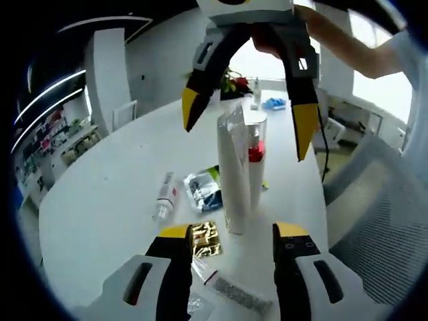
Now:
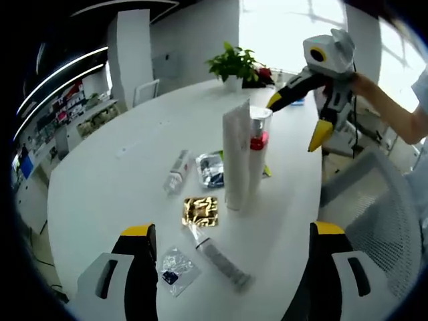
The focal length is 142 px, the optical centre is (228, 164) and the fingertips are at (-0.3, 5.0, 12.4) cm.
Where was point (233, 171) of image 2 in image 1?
[233, 188]
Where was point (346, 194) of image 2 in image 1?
[349, 193]
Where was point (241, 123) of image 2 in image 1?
[237, 130]
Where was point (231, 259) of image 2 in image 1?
[245, 288]
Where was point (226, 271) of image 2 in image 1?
[245, 303]
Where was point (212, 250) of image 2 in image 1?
[223, 283]
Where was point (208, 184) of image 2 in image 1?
[202, 208]
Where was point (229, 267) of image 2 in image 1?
[247, 298]
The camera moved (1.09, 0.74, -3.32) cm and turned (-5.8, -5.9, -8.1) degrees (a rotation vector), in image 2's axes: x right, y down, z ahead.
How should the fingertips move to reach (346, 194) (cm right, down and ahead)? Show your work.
Match in image 1: (349, 193)
Lens distortion: too large to triangulate
Estimated depth ≈ 21.5 cm
Right of the camera ≈ 24.8 cm
Down from the camera ≈ 6.3 cm
From the fingertips = (right, down, depth) - fingertips = (24.8, 6.3, 21.5) - (-0.3, 5.0, 12.4) = (25.1, 1.3, 9.1) cm
Between the fingers? no
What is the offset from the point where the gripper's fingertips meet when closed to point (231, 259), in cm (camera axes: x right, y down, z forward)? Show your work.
Match in image 1: (245, 288)
Lens distortion: significant, but it mostly cancels in the depth
Corrected for the turn = (245, 288) rotated by (5.8, 5.9, 8.1) degrees = (242, 268)
Disparity in x = 242 - 231 = 11 px
Pixels from centre = 242 - 228 = 14 px
Depth = (focal length * move right - pixels from centre * move ahead) / disparity = (142 * 1.09 - 14 * (-3.32)) / 11 = (154.78 - (-46.48)) / 11 = 201.26 / 11 = 18.3 cm
Right of the camera ≈ 0.4 cm
Down from the camera ≈ 14.5 cm
From the fingertips = (right, down, depth) - fingertips = (0.4, 14.5, 18.3) - (-0.3, 5.0, 12.4) = (0.7, 9.5, 5.9) cm
Between the fingers? no
